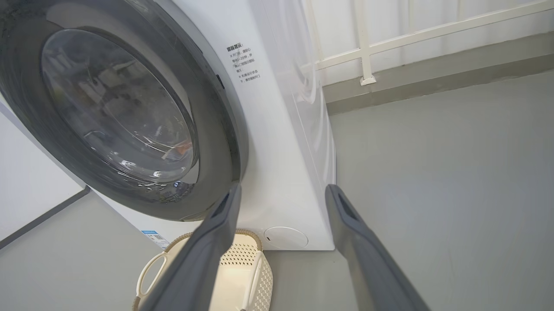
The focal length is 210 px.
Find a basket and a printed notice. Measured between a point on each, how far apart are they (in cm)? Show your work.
Basket: at (233, 282), depth ~ 54.3 cm
Printed notice: at (241, 56), depth ~ 25.8 cm
Difference across the image ~ 46.0 cm
Depth difference = 54.3 - 25.8 = 28.5 cm
Total distance = sqrt(difference across the image**2 + depth difference**2) = sqrt(46.0**2 + 28.5**2) = 54.1 cm
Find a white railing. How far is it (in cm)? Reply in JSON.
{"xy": [368, 49], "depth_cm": 91.1}
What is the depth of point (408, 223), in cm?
47.9
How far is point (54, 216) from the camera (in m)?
1.245
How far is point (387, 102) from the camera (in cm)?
92.1
